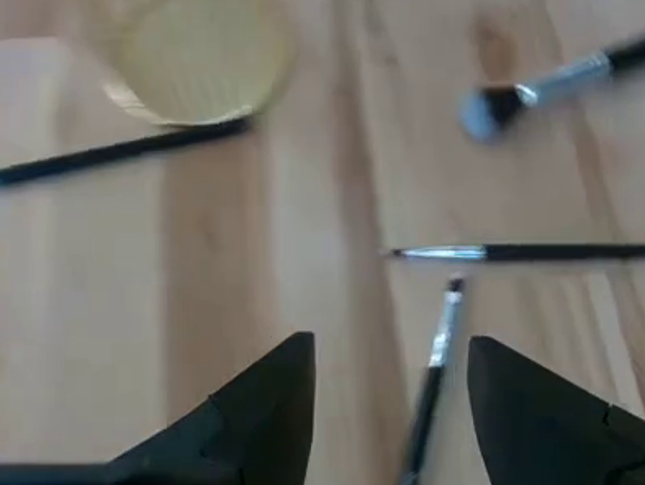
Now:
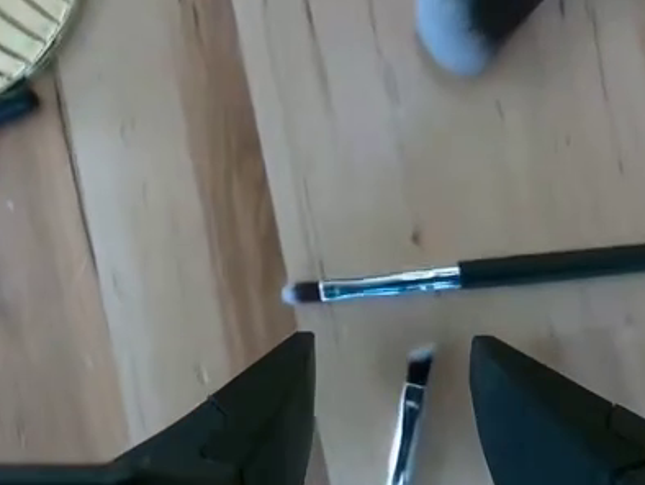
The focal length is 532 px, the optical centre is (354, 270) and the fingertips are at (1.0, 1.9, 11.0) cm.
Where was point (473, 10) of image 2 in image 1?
[490, 110]
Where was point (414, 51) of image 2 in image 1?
[458, 128]
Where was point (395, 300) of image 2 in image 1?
[444, 260]
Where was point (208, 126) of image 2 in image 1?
[344, 152]
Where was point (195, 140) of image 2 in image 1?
[336, 158]
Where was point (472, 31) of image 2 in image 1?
[489, 119]
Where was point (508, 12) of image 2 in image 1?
[507, 112]
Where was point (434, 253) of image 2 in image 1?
[467, 237]
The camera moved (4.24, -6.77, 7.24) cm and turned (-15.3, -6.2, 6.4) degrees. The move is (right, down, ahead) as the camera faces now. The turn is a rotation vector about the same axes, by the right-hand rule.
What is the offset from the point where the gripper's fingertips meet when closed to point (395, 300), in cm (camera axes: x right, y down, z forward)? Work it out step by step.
In image 1: (444, 260)
Lens distortion: small
Without the rotation = (444, 260) rotated by (15.3, 6.2, -6.4) degrees = (500, 97)
Parallax in y = 97 − 300 = -203 px
Pixels from centre = 97 − 270 = -173 px
Depth = (focal length × move down − pixels from centre × move ahead) ÷ parallax = (532 × (-6.77) − (-173) × 7.24) ÷ (-203) = (-3601.64 − (-1252.52)) ÷ (-203) = -2349.12 ÷ (-203) = 11.6 cm
Right of the camera = (x − centre x) × depth ÷ focal length = (395 − 354) × 11.6 ÷ 532 = 0.9 cm
Down from the camera = (y − centre y) × depth ÷ focal length = (300 − 270) × 11.6 ÷ 532 = 0.7 cm
From the fingertips = (right, down, depth) − fingertips = (0.9, 0.7, 11.6) − (1.0, 1.9, 11.0) = (-0.1, -1.2, 0.6) cm
Between the fingers? maybe
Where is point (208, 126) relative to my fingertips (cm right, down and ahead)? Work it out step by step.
In image 1: (344, 152)
Lens distortion: small
Without the rotation = (344, 152) rotated by (15.3, 6.2, -6.4) degrees = (381, -12)
Parallax in x = 381 − 208 = 173 px
Pixels from centre = 381 − 354 = 27 px
Depth = (focal length × move right − pixels from centre × move ahead) ÷ parallax = (532 × 4.24 − 27 × 7.24) ÷ 173 = (2255.68 − 195.48) ÷ 173 = 2060.2 ÷ 173 = 11.9 cm
Right of the camera = (x − centre x) × depth ÷ focal length = (208 − 354) × 11.9 ÷ 532 = -3.3 cm
Down from the camera = (y − centre y) × depth ÷ focal length = (126 − 270) × 11.9 ÷ 532 = -3.2 cm
From the fingertips = (right, down, depth) − fingertips = (-3.3, -3.2, 11.9) − (1.0, 1.9, 11.0) = (-4.3, -5.1, 0.9) cm
Between the fingers? no
